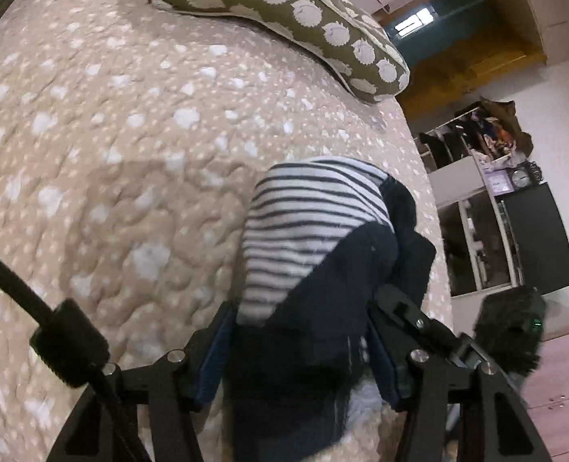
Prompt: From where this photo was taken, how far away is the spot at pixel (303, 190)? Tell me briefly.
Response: The spot at pixel (303, 190) lies at roughly 12.0 cm from the camera.

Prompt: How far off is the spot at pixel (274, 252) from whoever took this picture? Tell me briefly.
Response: The distance from the camera to the spot at pixel (274, 252) is 11.0 cm.

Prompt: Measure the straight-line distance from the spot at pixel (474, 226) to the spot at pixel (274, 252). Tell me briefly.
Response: Between the spot at pixel (474, 226) and the spot at pixel (274, 252), the distance is 167.5 cm.

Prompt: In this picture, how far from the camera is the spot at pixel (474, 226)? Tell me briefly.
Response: Along the camera's viewing axis, the spot at pixel (474, 226) is 126.1 cm out.

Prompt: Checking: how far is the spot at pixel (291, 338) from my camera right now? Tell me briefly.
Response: From the viewpoint of this photo, the spot at pixel (291, 338) is 9.3 cm away.

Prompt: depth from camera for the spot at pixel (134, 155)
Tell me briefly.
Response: The spot at pixel (134, 155) is at a depth of 11.4 cm.

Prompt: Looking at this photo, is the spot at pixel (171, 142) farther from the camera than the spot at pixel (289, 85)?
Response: No

